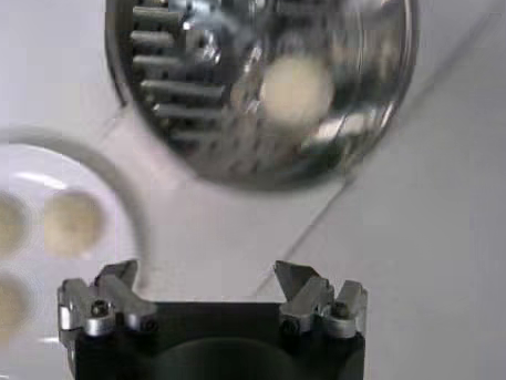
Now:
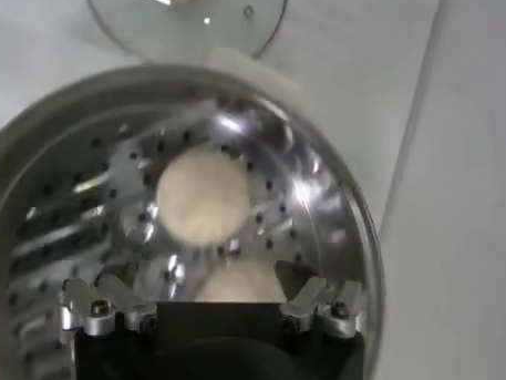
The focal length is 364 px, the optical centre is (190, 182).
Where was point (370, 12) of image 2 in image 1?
out of view
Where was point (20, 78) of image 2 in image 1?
out of view
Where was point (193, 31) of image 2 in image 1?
out of view
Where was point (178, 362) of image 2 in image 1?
on the gripper
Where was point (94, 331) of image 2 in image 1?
on the gripper
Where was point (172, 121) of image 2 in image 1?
out of view
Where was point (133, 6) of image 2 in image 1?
out of view
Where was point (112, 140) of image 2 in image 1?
out of view
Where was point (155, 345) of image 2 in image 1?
on the gripper
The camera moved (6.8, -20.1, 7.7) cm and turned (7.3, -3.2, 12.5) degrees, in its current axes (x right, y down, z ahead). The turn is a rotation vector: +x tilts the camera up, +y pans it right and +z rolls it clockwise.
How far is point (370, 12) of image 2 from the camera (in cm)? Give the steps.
Match in image 1: out of view, so can't triangulate
Depth by eye ≈ 54.3 cm
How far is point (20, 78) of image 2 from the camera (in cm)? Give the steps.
Match in image 1: out of view, so can't triangulate
Depth by eye ≈ 44.9 cm
